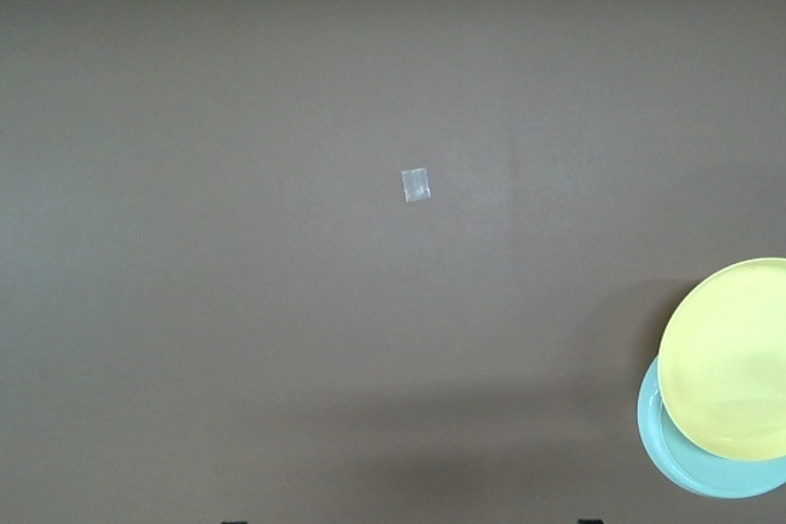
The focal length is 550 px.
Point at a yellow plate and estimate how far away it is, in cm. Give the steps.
Pixel: (765, 339)
Edges: (762, 259), (762, 459)
Apparent size = 459 - 259 = 200 px
Real size: about 18.3 cm
Distance = focal length * real size / apparent size = 550 * 18.3 / 200 = 50.3 cm
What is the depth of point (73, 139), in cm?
54.1
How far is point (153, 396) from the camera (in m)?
0.566
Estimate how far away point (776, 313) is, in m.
0.504
